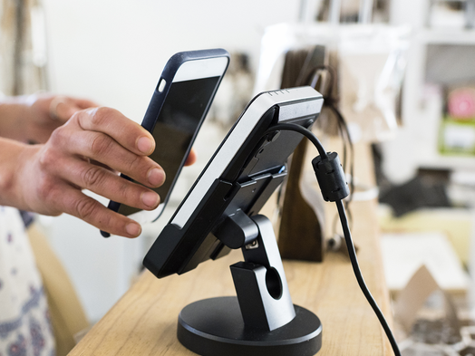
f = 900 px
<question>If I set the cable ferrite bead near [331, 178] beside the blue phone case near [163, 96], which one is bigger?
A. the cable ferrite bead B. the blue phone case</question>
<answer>B</answer>
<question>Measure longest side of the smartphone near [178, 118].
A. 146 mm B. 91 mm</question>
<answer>A</answer>
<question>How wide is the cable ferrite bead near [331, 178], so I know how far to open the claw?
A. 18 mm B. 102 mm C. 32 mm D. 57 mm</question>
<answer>A</answer>
